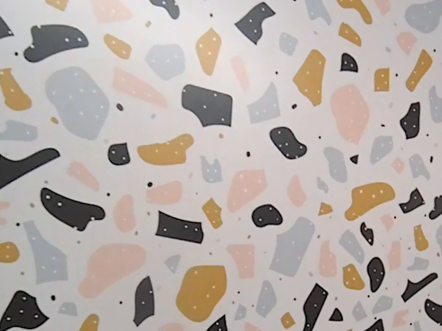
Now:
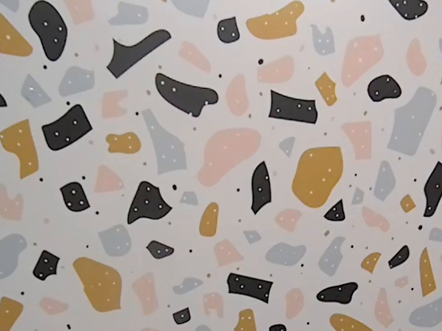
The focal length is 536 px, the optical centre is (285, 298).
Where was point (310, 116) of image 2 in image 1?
[196, 236]
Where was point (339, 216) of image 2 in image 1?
[221, 330]
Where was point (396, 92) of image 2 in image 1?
[278, 220]
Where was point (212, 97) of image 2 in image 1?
[99, 213]
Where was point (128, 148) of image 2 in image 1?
[5, 258]
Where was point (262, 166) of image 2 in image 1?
[147, 280]
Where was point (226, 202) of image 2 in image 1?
[107, 314]
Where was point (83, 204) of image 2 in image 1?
out of view
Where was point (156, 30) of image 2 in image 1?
[44, 148]
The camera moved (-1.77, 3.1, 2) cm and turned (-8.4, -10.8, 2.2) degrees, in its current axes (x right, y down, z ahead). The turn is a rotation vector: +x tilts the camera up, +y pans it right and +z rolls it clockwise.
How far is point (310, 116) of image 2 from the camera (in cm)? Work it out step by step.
Same point in image 1: (196, 236)
Lens distortion: small, but non-square pixels can throw off triangulation
Depth by eye ≈ 55.8 cm
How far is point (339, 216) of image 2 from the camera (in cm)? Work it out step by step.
Same point in image 1: (221, 330)
Lens distortion: small, but non-square pixels can throw off triangulation
Depth by eye ≈ 60.5 cm
